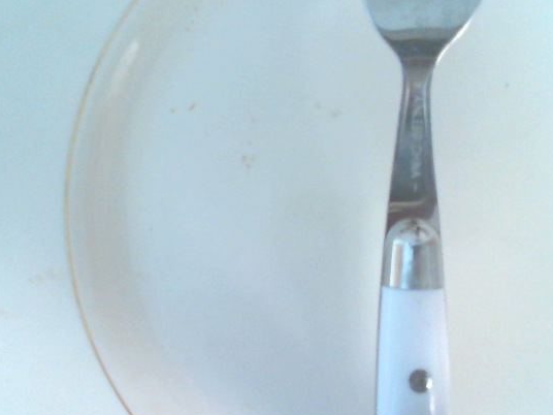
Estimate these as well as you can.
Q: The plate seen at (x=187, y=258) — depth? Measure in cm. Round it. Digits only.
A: 16
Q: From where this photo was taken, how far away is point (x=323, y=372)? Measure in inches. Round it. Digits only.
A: 6
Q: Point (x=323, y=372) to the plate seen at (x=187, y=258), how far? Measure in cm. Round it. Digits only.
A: 5
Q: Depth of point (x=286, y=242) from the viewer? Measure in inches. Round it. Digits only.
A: 6
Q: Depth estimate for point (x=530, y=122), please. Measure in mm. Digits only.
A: 161
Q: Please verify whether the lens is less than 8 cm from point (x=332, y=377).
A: Nope
